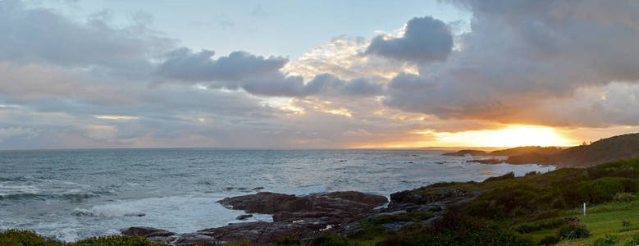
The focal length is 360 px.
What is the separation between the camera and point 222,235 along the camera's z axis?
24.3 m

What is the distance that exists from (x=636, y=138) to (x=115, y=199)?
88522 millimetres

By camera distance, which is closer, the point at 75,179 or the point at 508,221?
the point at 508,221

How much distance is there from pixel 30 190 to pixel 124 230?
29.7 m

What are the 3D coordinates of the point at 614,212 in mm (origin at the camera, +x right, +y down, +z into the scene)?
(13775, 4190, 16812)

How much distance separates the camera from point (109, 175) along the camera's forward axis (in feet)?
222

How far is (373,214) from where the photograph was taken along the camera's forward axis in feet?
95.3

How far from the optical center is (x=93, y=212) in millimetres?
33438

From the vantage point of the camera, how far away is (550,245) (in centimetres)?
1141

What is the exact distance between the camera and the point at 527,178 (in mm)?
36625

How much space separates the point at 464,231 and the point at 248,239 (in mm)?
14160

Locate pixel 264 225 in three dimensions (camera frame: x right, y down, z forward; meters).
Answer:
(-4.08, 7.59, 26.78)

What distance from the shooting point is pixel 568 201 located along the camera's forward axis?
23047 millimetres

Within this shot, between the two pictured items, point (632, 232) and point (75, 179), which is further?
point (75, 179)

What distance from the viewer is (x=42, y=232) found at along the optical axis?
2644 cm

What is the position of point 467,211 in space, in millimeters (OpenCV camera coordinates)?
(9736, 5814, 23766)

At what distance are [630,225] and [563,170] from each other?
2759 centimetres

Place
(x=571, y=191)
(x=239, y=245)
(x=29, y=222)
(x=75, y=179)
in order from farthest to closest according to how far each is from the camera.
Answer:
1. (x=75, y=179)
2. (x=29, y=222)
3. (x=571, y=191)
4. (x=239, y=245)

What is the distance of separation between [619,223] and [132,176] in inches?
2717

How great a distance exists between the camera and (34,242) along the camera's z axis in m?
12.0

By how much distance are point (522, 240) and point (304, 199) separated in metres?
25.3

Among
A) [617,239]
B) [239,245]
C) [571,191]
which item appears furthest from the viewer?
[571,191]

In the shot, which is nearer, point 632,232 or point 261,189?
point 632,232
